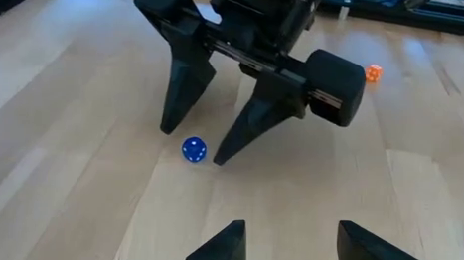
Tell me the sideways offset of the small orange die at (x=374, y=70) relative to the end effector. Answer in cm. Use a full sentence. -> Measured sideways from the fingers, the position of the small orange die at (x=374, y=70) is 12.4 cm to the right.
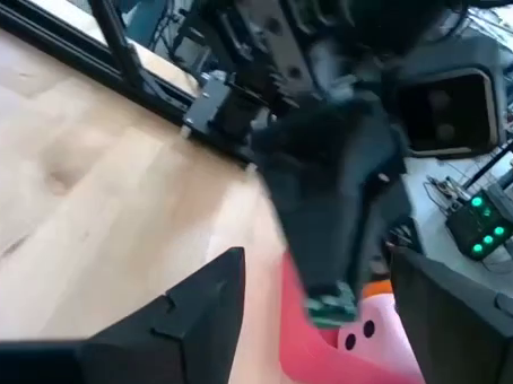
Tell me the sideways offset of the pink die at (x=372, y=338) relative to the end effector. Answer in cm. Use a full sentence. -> Measured sideways from the fingers, the position of the pink die at (x=372, y=338) is 6.7 cm to the right.
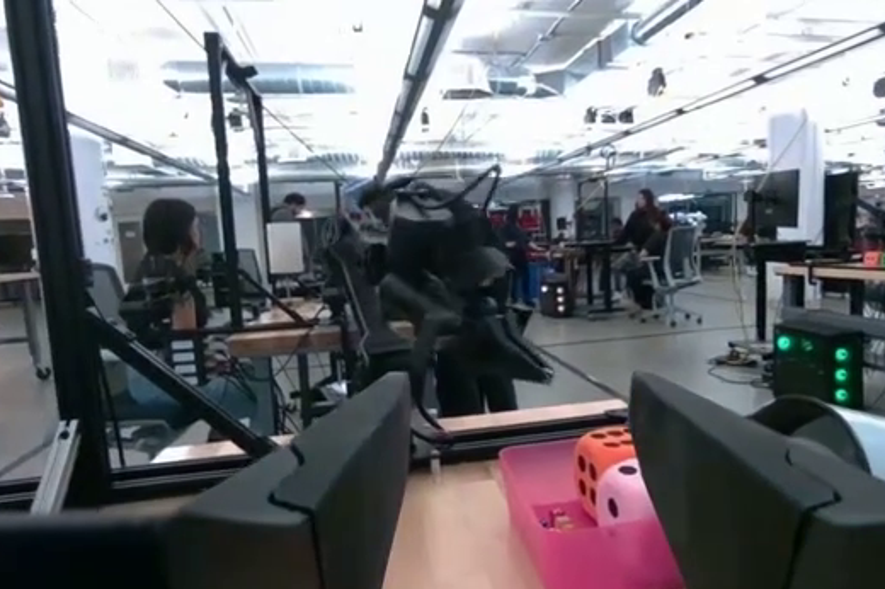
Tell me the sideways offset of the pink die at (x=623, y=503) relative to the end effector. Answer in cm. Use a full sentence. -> Measured sideways from the fingers, the position of the pink die at (x=623, y=503) is 11.3 cm to the right.
